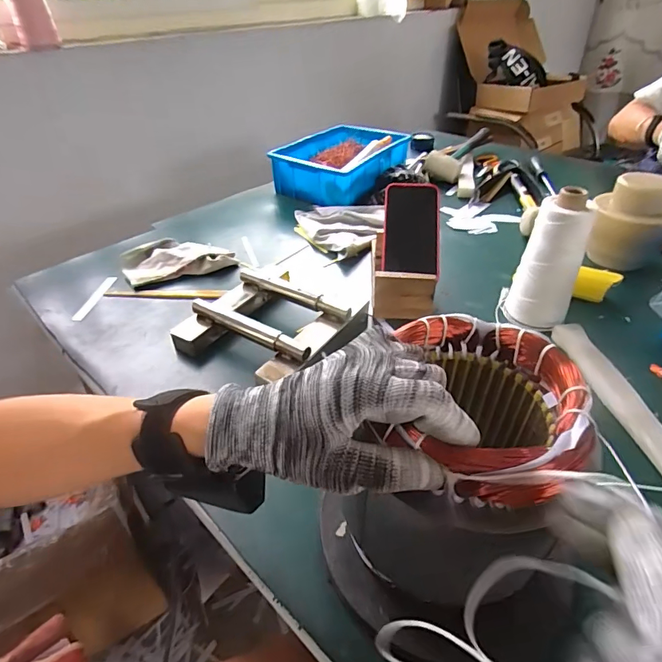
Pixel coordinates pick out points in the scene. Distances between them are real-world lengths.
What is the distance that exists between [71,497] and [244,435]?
36.95 inches

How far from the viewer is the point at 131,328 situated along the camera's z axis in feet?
1.907

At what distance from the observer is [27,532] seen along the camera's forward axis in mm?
897

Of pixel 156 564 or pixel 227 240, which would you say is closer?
pixel 227 240

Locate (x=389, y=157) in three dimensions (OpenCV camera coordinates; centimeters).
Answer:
(12.4, -37.2, 94.7)

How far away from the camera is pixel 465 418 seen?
0.234 m

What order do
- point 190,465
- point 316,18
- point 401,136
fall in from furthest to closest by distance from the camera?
1. point 316,18
2. point 401,136
3. point 190,465

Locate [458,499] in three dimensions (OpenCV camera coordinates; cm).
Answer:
(7.0, 9.2, 24.4)

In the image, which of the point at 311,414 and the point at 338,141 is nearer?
the point at 311,414

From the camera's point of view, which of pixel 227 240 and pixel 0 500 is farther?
pixel 227 240

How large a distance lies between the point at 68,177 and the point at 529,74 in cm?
165.4

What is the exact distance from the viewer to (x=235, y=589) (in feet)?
3.382

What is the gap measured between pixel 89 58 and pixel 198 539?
113.4cm

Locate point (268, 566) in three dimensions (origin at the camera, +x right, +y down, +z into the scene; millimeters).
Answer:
(-51, 191, 358)

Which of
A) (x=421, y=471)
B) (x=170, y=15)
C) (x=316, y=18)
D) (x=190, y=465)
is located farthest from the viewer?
(x=316, y=18)

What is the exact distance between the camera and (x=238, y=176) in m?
1.239

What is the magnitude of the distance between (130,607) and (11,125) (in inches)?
41.70

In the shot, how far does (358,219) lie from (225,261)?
0.868ft

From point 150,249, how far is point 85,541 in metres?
0.480

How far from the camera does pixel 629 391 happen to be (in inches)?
17.86

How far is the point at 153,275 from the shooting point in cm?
68.2

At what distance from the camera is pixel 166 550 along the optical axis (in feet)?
3.499

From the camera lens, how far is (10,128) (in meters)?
0.959
